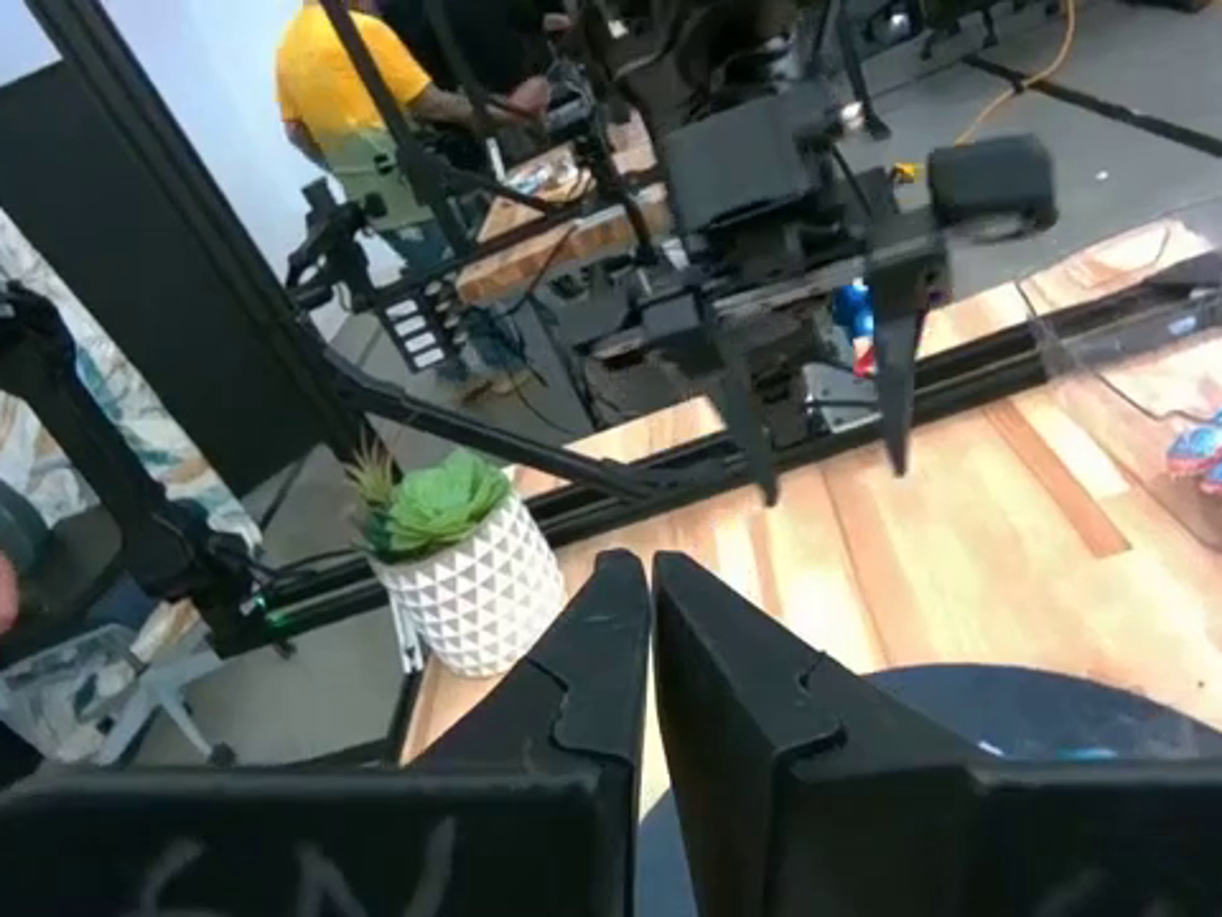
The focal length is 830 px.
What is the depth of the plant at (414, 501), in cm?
65.8
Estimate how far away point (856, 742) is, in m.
0.060
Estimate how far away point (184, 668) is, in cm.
234.7
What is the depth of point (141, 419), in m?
3.073
